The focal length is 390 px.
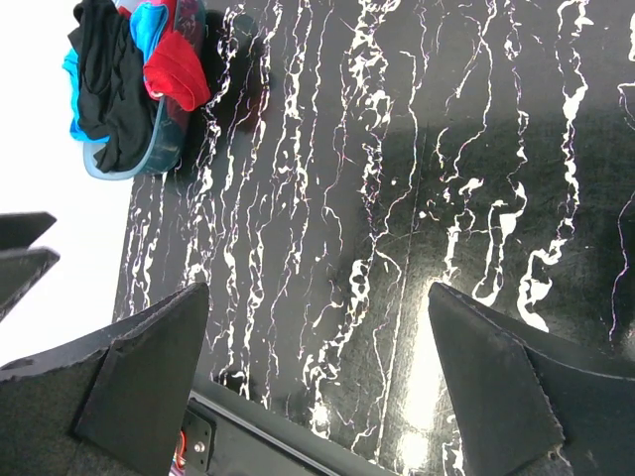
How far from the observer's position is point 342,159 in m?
0.451

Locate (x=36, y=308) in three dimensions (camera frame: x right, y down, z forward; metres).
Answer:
(-0.516, 0.121, 0.695)

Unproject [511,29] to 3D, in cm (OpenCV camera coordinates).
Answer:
(17.4, -19.5, 35.2)

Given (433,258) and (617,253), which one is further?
(433,258)

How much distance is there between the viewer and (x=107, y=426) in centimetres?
8.0

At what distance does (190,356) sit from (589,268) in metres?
0.304

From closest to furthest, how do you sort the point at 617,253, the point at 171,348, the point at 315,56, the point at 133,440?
the point at 133,440, the point at 171,348, the point at 617,253, the point at 315,56

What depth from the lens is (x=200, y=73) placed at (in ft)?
1.810

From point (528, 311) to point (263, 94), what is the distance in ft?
1.415

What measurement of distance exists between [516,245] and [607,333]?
0.092 meters

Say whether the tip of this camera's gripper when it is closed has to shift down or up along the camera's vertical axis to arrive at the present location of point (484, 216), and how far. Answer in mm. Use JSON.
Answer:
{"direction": "up", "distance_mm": 42}

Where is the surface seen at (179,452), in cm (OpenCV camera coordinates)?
(-20.7, 30.6, 56.0)

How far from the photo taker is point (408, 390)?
376 mm

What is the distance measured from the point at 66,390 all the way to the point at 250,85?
1.842ft

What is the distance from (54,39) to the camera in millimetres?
666

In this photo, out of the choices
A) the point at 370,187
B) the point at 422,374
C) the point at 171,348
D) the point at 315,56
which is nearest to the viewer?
the point at 171,348

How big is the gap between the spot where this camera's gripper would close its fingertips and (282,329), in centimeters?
34.6

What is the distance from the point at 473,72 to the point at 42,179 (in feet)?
2.332

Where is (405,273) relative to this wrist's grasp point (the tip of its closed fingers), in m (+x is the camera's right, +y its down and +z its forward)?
(0.086, 0.012, 0.241)

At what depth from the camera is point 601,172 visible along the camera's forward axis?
30.0 cm

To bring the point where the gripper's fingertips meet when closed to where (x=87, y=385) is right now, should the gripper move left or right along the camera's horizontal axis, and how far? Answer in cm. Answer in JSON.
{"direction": "left", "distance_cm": 4.3}

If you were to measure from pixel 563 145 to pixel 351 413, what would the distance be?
0.324m

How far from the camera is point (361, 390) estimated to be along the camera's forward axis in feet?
1.335

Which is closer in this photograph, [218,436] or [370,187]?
[370,187]

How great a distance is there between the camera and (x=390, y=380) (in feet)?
1.274

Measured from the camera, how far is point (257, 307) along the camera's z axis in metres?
0.511

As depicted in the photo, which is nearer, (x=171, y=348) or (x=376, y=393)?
(x=171, y=348)
